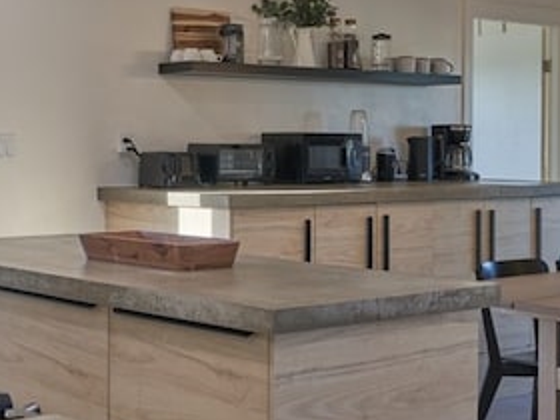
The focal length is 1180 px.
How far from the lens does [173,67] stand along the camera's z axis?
556cm

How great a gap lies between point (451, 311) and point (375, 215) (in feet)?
10.2

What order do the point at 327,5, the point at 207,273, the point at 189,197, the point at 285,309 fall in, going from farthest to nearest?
the point at 327,5, the point at 189,197, the point at 207,273, the point at 285,309

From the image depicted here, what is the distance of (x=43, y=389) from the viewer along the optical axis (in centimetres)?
296

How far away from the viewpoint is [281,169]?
5964 mm

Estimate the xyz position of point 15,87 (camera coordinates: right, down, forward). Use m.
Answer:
(-1.16, -0.54, 5.16)

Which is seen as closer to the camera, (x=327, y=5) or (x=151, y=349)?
(x=151, y=349)

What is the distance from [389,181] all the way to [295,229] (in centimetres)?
137

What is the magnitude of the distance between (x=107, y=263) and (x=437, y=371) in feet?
3.10

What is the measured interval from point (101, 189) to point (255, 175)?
76cm

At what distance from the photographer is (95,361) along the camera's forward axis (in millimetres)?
2751

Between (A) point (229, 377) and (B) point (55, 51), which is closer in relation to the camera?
(A) point (229, 377)

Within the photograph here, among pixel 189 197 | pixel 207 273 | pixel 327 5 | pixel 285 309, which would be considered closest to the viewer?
pixel 285 309

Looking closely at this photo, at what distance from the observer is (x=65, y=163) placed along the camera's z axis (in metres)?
5.33

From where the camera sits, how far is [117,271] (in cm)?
285

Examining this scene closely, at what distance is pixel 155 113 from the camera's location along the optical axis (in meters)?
5.65

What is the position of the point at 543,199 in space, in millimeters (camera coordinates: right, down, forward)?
(1428, -61, 6436)

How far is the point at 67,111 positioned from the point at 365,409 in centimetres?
328

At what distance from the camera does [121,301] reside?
102 inches

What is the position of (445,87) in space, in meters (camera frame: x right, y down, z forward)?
(0.98, -0.73, 6.98)

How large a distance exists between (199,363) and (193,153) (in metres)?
3.23

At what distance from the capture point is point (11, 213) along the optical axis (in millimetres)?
5184
